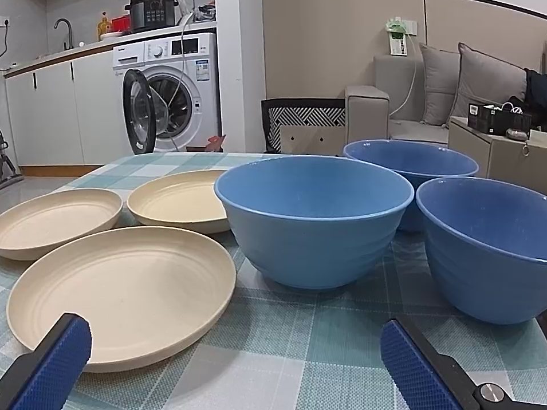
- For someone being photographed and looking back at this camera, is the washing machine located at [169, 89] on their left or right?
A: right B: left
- A
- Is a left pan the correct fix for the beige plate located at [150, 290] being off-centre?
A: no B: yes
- B
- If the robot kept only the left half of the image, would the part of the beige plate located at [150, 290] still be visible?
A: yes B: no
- A
